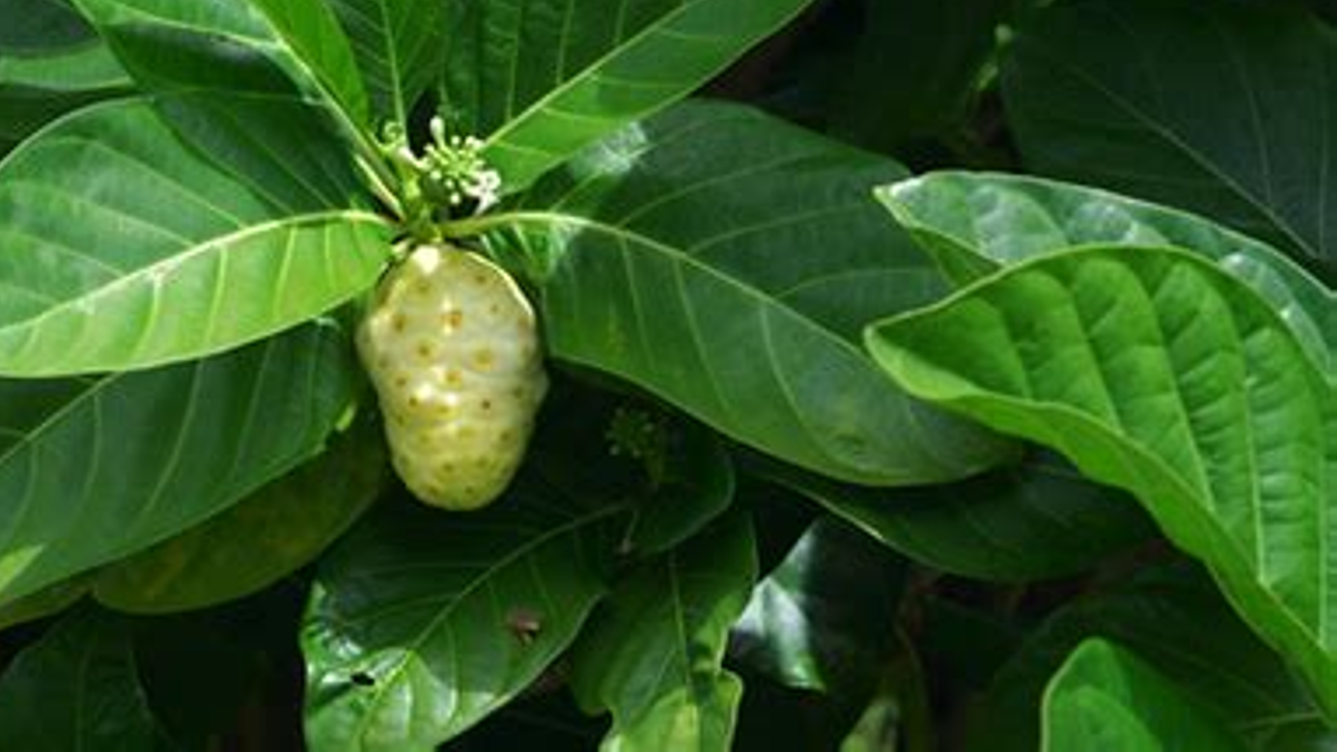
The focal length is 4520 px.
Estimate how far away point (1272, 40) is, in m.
1.77
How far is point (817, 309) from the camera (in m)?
1.50
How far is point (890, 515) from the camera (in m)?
1.53
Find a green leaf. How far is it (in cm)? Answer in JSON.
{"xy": [61, 459], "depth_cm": 150.9}
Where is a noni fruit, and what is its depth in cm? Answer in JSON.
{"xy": [453, 376], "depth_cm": 149.5}
